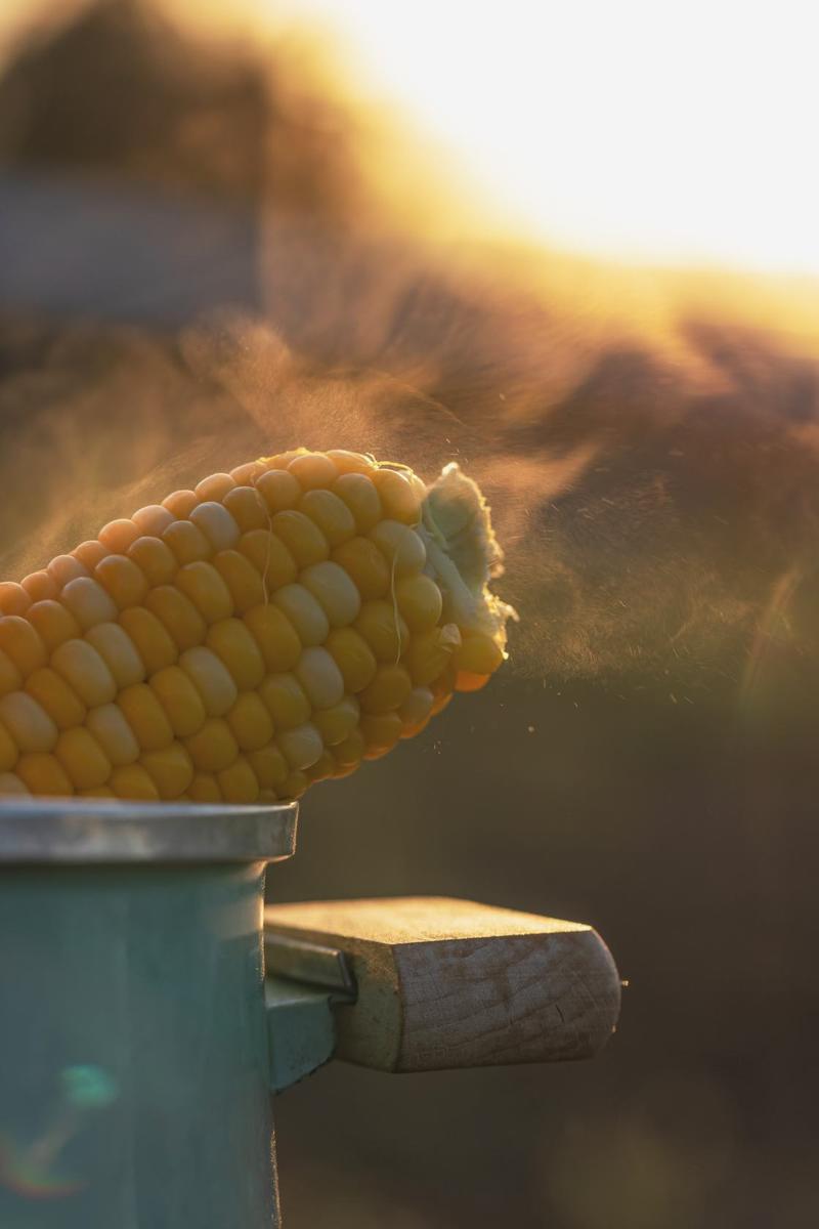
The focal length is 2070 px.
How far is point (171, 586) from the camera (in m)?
0.295
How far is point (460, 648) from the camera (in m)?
0.313
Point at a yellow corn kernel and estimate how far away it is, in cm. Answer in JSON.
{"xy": [238, 651], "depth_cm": 29.3}
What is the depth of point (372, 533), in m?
0.307
